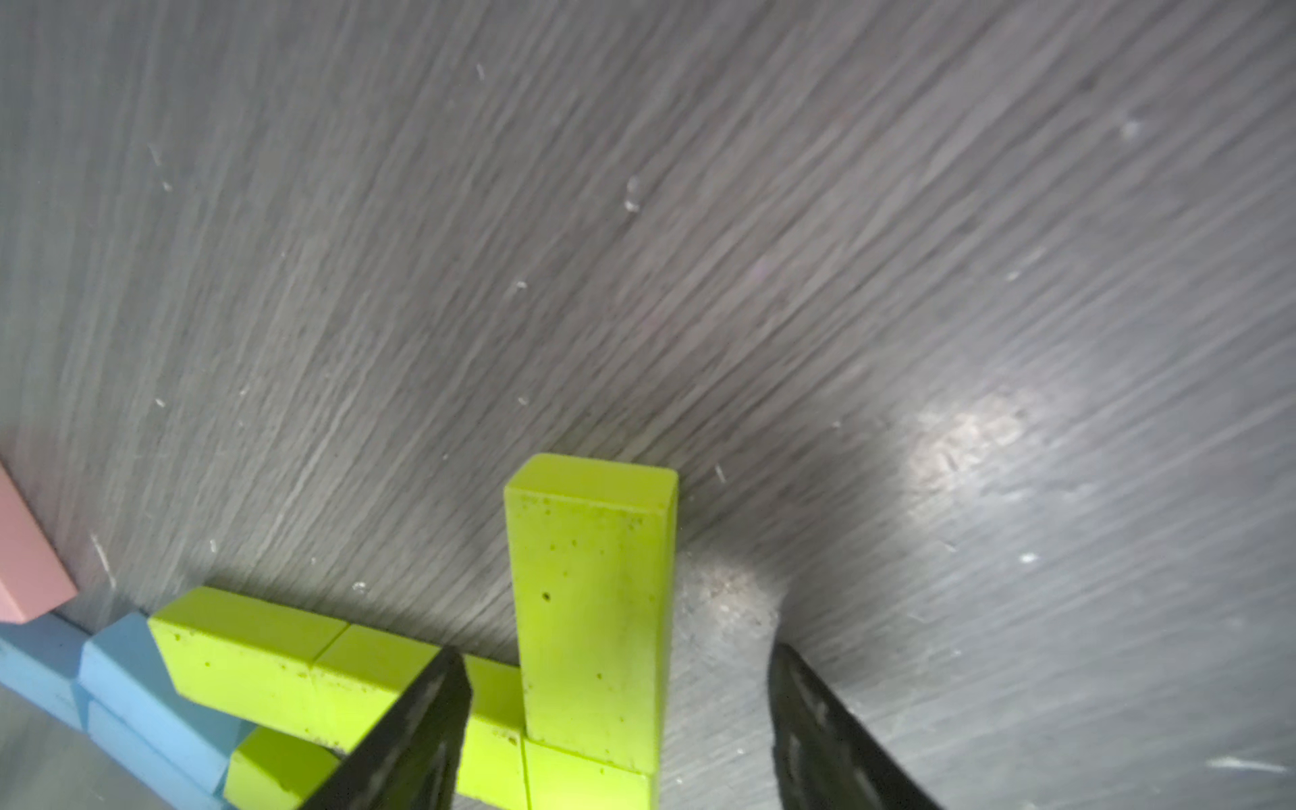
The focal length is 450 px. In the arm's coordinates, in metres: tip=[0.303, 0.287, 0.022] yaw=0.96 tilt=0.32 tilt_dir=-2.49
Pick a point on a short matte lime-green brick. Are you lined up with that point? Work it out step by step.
Short matte lime-green brick: pixel (591, 513)
Going straight down, the gripper lands at: (631, 666)
Error right in the picture: about -0.005 m
Error up in the picture: about 0.040 m
Picture right, in the arm's axes = (cos(yaw), sin(yaw)) = (cos(0.96), sin(0.96)) = (0.574, 0.819)
Picture up, in the arm's axes = (-sin(yaw), cos(yaw)) = (-0.819, 0.574)
Move = error right * picture right + error up * picture up = -0.005 * (0.574, 0.819) + 0.040 * (-0.819, 0.574) = (-0.036, 0.019) m
New position = tip + move = (0.303, 0.287) + (-0.036, 0.019) = (0.267, 0.306) m
Length of the move = sqrt((-0.036)^2 + 0.019^2) = 0.041 m
Lined up (within 0.02 m)? 0.041 >= 0.02, so no
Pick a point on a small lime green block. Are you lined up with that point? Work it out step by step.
Small lime green block: pixel (240, 648)
Going straight down, the gripper lands at: (631, 666)
Error right in the picture: about -0.109 m
Error up in the picture: about -0.022 m, ignoring height (the point only appears above the landing spot because of the viewpoint)
Picture right, in the arm's axes = (cos(yaw), sin(yaw)) = (cos(0.96), sin(0.96)) = (0.574, 0.819)
Picture up, in the arm's axes = (-sin(yaw), cos(yaw)) = (-0.819, 0.574)
Move = error right * picture right + error up * picture up = -0.109 * (0.574, 0.819) + (-0.022) * (-0.819, 0.574) = (-0.045, -0.102) m
New position = tip + move = (0.303, 0.287) + (-0.045, -0.102) = (0.258, 0.185) m
Length of the move = sqrt((-0.045)^2 + (-0.102)^2) = 0.111 m
Lined up (within 0.02 m)? 0.111 >= 0.02, so no
